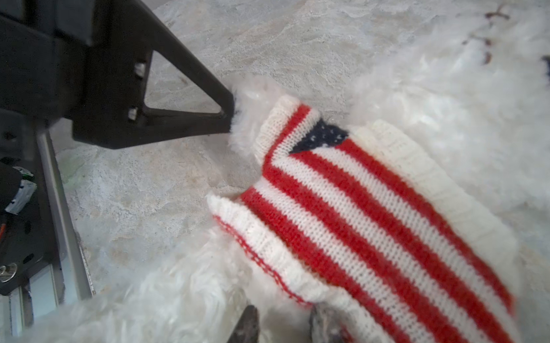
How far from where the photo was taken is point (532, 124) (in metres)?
0.089

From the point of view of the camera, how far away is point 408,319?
77mm

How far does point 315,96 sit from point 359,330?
0.716 ft

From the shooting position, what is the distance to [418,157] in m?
0.096

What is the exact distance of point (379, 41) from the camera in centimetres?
27.5

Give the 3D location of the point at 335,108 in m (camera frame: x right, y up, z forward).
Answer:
(0.064, 0.060, 0.238)

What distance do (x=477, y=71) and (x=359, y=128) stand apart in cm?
5.1

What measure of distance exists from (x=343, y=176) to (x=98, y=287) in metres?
0.228

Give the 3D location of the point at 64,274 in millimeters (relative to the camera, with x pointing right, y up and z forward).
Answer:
(-195, -90, 205)

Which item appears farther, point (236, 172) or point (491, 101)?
point (236, 172)

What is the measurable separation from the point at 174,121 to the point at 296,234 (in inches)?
3.69

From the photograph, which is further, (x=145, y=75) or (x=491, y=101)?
(x=145, y=75)

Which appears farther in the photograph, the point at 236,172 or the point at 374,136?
the point at 236,172

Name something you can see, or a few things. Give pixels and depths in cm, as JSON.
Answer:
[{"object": "red-and-white striped knit sweater", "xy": [369, 234], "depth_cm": 9.1}]

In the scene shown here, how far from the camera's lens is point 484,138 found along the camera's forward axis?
9.3 cm

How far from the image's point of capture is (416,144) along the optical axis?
99 mm

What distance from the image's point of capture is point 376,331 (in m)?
0.077

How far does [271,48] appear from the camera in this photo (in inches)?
12.21
